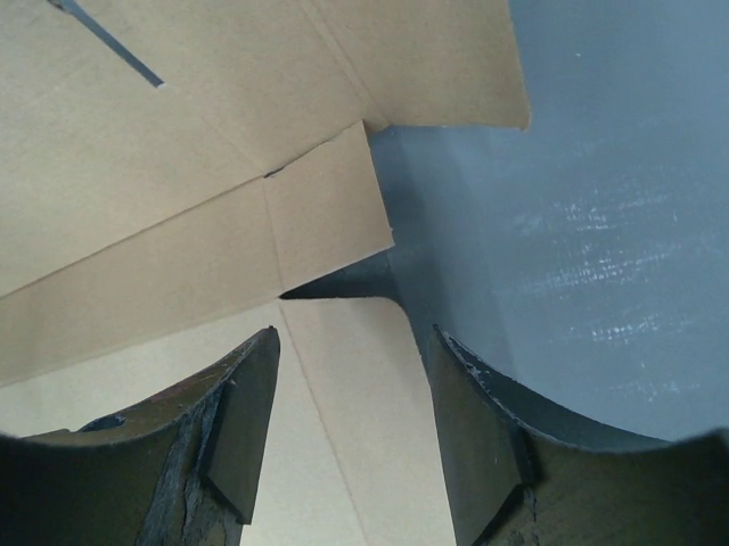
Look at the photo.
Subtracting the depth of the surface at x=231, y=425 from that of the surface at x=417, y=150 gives 116 mm.
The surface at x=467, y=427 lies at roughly 99 mm from the camera.
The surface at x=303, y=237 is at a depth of 203 mm.
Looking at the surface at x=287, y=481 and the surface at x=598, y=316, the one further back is the surface at x=287, y=481.
